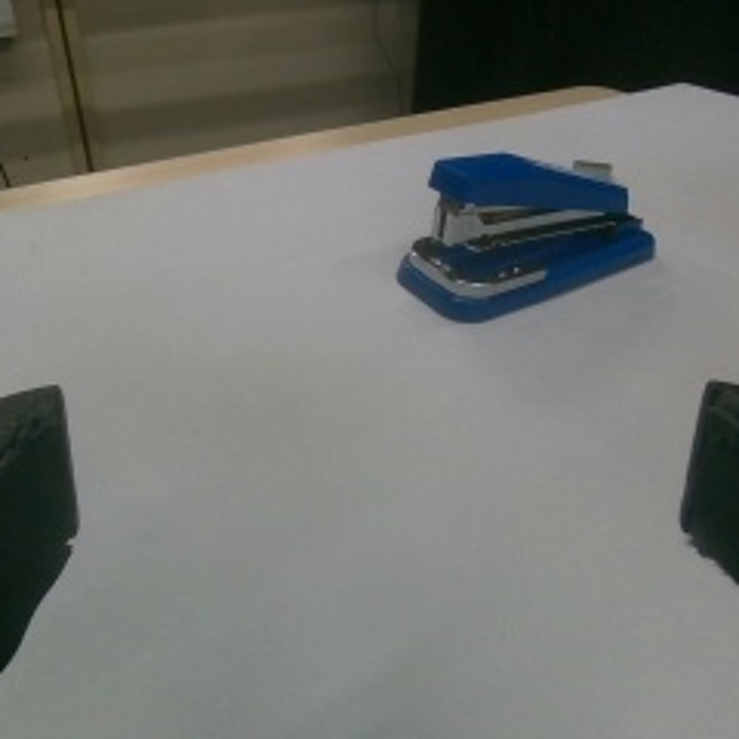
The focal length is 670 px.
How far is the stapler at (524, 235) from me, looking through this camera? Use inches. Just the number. 12.1
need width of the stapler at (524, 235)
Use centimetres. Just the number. 6.7
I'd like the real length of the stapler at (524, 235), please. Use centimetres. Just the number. 11.4
